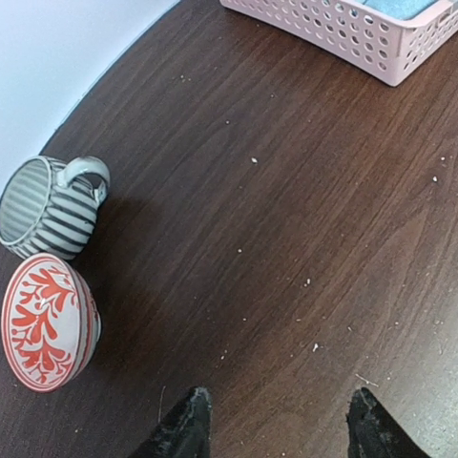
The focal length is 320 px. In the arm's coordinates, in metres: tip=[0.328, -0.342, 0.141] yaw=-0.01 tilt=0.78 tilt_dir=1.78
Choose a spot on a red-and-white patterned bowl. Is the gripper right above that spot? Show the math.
Red-and-white patterned bowl: at (51, 320)
Spot straight below the gripper: (315, 371)
Error right in the image ≈ -0.243 m
Error up in the image ≈ 0.027 m
Image right, in the arm's axes = (cos(yaw), sin(yaw)) = (cos(-0.01), sin(-0.01)) = (1.000, -0.010)
Image up, in the arm's axes = (-sin(yaw), cos(yaw)) = (0.010, 1.000)
Move = error right · image right + error up · image up = -0.243 · (1.000, -0.010) + 0.027 · (0.010, 1.000) = (-0.243, 0.029) m
New position = tip + move = (0.328, -0.342) + (-0.243, 0.029) = (0.085, -0.313) m
Length of the move = √((-0.243)² + 0.029²) = 0.245 m
Lined up (within 0.02 m)? 0.245 ≥ 0.02, so no
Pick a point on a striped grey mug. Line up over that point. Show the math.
Striped grey mug: at (49, 202)
Spot straight below the gripper: (315, 371)
Error right in the image ≈ -0.200 m
Error up in the image ≈ 0.117 m
Image right, in the arm's axes = (cos(yaw), sin(yaw)) = (cos(-0.01), sin(-0.01)) = (1.000, -0.010)
Image up, in the arm's axes = (-sin(yaw), cos(yaw)) = (0.010, 1.000)
Move = error right · image right + error up · image up = -0.200 · (1.000, -0.010) + 0.117 · (0.010, 1.000) = (-0.199, 0.119) m
New position = tip + move = (0.328, -0.342) + (-0.199, 0.119) = (0.129, -0.223) m
Length of the move = √((-0.199)² + 0.119²) = 0.232 m
Already lined up (within 0.02 m)? 0.232 ≥ 0.02, so no
